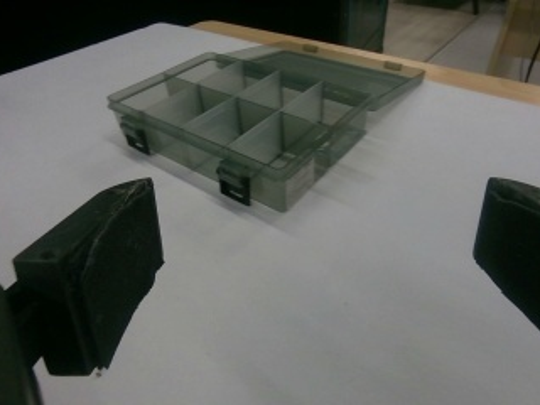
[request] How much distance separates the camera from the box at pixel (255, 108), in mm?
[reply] About 311mm
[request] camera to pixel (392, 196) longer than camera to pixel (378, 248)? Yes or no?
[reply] Yes
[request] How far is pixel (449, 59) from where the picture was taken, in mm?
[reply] About 2070mm
